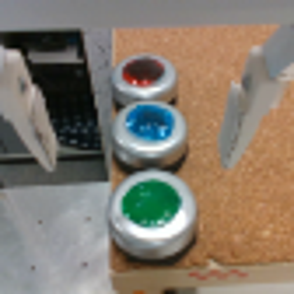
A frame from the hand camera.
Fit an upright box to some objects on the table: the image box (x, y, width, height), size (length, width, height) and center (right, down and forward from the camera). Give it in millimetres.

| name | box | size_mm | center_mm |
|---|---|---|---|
| silver round push button | [108, 172, 88, 87] | [66, 62, 42] | [4, 54, 284] |
| silver round push button | [112, 102, 77, 66] | [63, 62, 45] | [4, -5, 333] |

